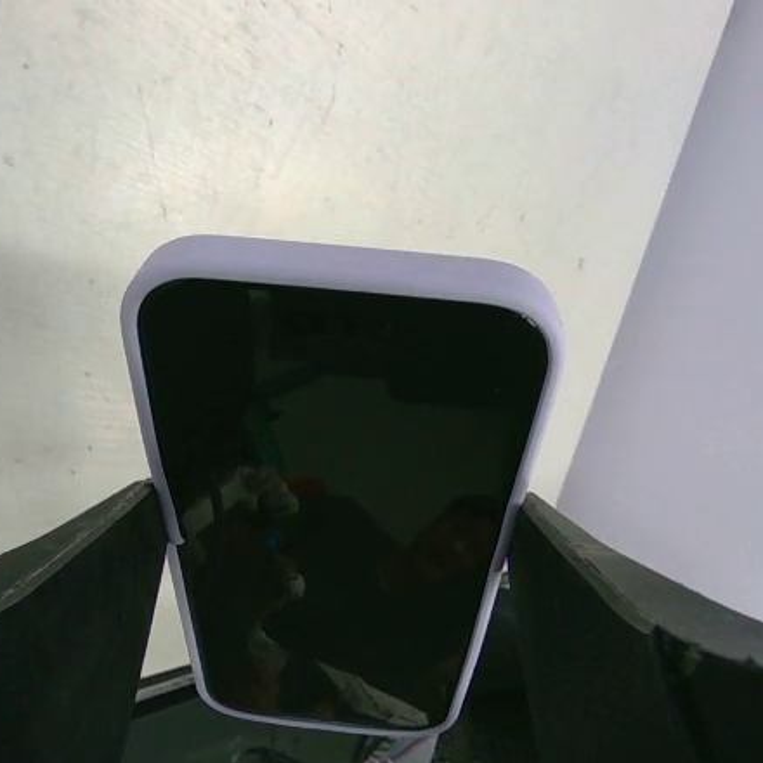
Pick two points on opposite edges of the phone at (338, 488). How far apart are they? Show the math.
Actual size: about 7.4 cm
Opposite edges: (151, 472), (519, 504)
Size in the image = sqrt((519 - 151)^2 + (504 - 472)^2) = 369 px
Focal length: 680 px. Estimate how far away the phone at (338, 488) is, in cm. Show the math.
Distance = focal length * actual size / size in the image = 680 * 7.4 / 369 = 13.6 cm
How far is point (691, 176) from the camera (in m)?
0.789
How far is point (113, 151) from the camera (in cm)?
23.9
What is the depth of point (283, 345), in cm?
11.8
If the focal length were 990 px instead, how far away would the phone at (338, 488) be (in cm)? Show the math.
Distance = focal length * actual size / size in the image = 990 * 7.4 / 369 = 19.9 cm
